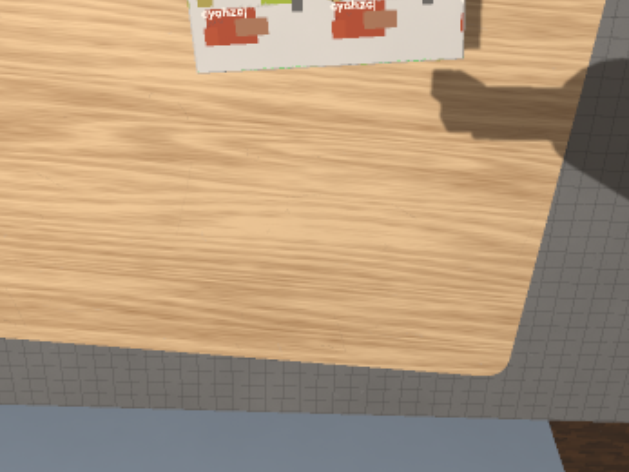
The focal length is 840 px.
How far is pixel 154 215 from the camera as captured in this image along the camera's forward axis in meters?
0.457

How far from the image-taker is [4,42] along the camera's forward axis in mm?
404

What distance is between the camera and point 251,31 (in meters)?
0.359

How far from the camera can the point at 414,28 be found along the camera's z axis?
0.358 m

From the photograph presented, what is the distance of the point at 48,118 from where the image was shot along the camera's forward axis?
42.6cm

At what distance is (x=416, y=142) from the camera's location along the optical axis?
433mm

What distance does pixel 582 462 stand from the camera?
5.352ft
